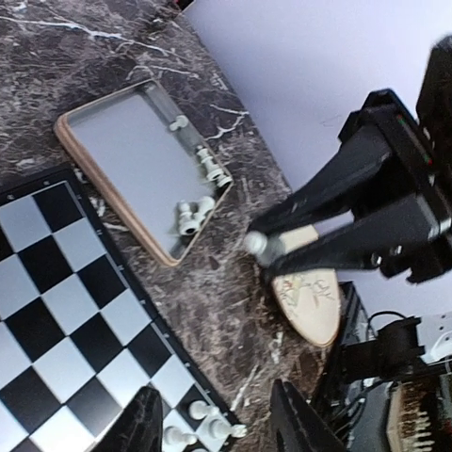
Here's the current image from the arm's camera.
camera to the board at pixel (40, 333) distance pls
Roughly 17.6 cm.
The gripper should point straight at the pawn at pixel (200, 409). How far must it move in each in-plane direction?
1.0 cm to the left and 14.0 cm down.
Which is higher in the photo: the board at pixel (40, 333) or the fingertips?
The board at pixel (40, 333) is higher in the photo.
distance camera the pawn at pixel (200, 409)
That's 23.1 cm.
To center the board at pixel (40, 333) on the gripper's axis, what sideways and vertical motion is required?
Aligning the claw with the board at pixel (40, 333) in the gripper's own frame takes 10.8 cm to the left and 4.5 cm down.
